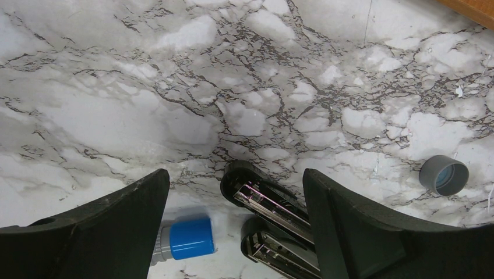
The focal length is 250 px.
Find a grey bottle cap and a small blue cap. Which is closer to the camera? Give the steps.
Grey bottle cap: at (443, 176), depth ≈ 22.2 cm
Small blue cap: at (191, 232), depth ≈ 18.8 cm
Depths: 18.8 < 22.2
Answer: small blue cap
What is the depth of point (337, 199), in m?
0.097
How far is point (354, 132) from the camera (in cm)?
20.2
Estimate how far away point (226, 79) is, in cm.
17.8
